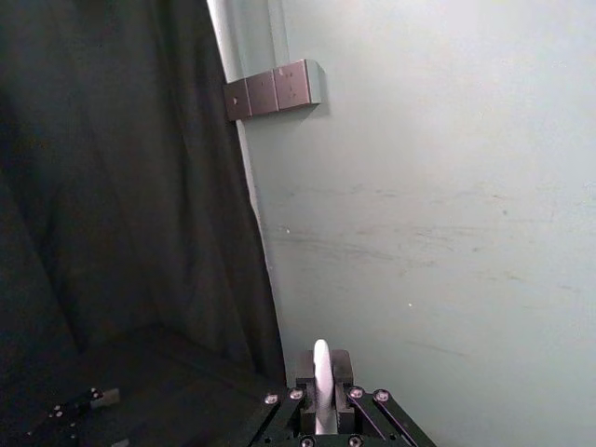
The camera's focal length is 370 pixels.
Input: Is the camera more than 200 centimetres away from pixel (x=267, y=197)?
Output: No.
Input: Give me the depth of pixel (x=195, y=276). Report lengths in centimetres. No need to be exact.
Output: 97
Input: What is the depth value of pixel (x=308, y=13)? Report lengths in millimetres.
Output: 732
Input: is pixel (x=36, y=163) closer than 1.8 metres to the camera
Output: Yes.
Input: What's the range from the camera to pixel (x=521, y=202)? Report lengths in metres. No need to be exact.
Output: 0.59
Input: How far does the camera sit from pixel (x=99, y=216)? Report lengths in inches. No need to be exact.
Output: 33
